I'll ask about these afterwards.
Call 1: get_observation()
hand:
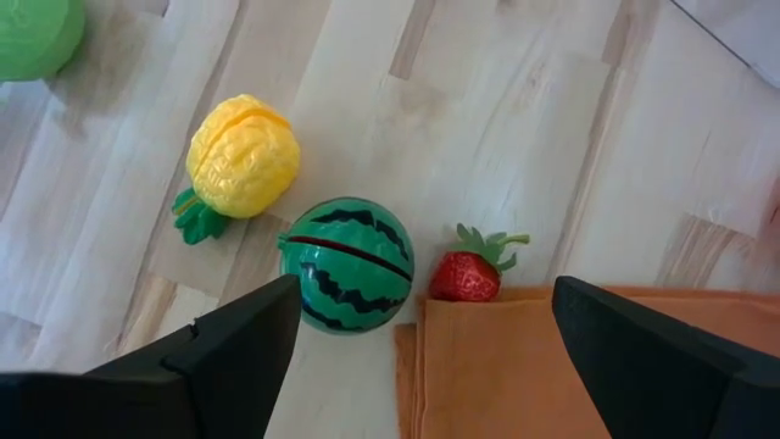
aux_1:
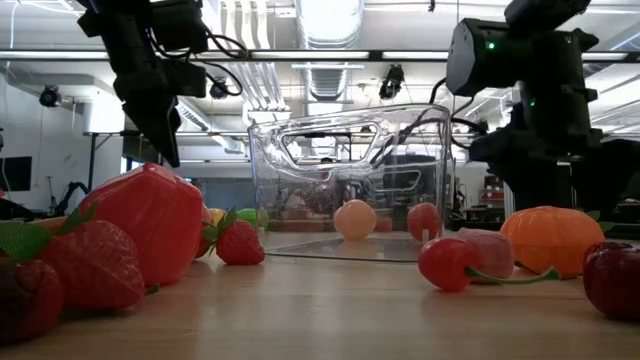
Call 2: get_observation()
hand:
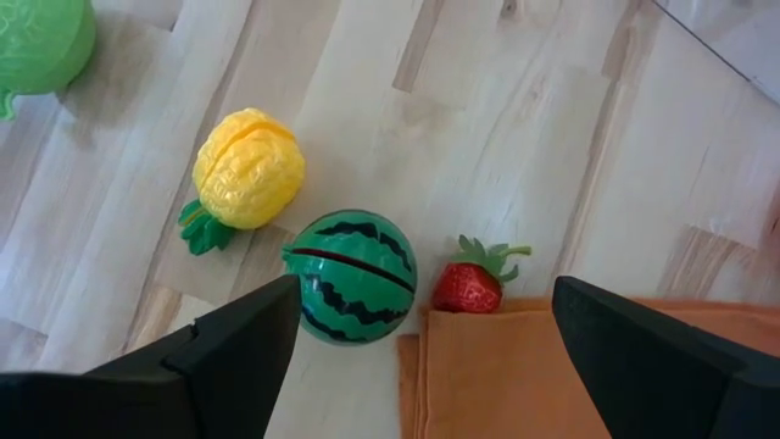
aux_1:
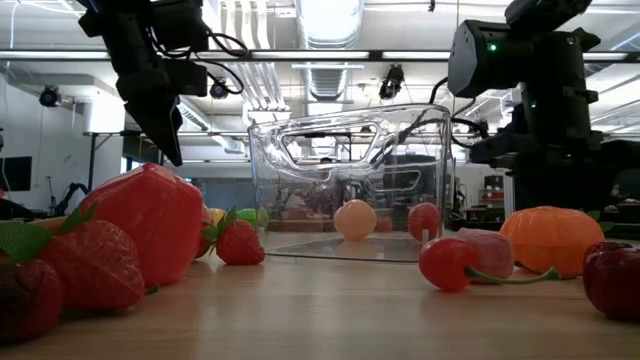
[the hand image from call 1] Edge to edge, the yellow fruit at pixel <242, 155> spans 4.8 cm.
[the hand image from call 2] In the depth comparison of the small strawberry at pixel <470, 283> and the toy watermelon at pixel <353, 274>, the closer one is the toy watermelon.
